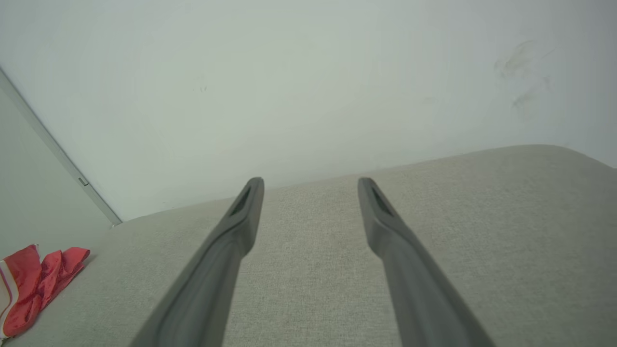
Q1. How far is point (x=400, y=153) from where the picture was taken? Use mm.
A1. 635 millimetres

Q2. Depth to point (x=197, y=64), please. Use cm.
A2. 60.4 centimetres

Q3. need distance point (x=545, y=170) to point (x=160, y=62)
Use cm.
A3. 85.3 centimetres

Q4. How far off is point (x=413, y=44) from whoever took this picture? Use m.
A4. 0.511 metres

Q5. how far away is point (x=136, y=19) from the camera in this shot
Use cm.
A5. 57.4 centimetres

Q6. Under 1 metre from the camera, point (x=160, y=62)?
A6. Yes

